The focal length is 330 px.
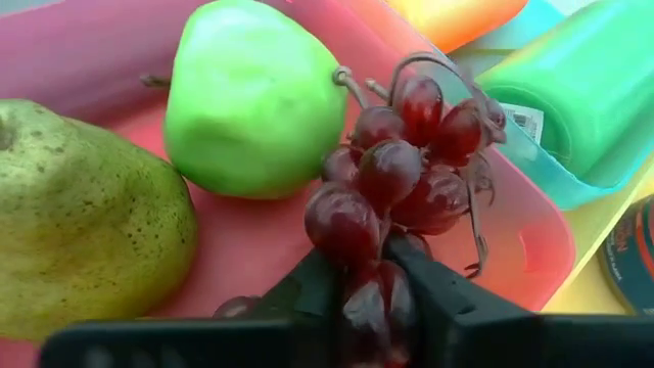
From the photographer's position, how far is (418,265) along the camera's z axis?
80mm

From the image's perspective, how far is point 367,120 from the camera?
0.342 feet

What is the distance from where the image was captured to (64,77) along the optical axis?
5.44 inches

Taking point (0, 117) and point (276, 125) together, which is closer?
point (0, 117)

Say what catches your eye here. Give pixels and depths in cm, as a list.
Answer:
- pear [87,220]: 8.0 cm
- red bin [531,240]: 11.3 cm
- green apple [255,97]: 10.4 cm

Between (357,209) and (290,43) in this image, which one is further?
(290,43)

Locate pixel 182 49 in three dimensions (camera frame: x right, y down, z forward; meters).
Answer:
(-0.047, -0.044, 0.105)

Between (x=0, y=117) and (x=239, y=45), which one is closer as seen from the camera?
(x=0, y=117)

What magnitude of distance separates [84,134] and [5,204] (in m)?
0.021

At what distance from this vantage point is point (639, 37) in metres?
0.144

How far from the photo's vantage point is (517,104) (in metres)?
0.141

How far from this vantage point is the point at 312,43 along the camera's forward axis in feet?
0.371

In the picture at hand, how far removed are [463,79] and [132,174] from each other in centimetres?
10.9

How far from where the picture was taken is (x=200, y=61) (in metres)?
0.102

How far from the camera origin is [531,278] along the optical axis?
0.107 m

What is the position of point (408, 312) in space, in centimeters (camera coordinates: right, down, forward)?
(1.7, 2.7, 7.2)

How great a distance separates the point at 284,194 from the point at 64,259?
2.84 inches

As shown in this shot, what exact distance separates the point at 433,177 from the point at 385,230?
0.021 metres
